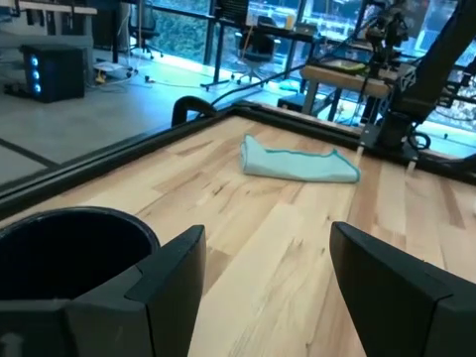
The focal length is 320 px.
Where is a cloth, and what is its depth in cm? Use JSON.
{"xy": [281, 164], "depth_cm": 54.5}
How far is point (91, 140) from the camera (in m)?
2.388
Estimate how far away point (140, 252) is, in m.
0.219
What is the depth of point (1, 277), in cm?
18.9
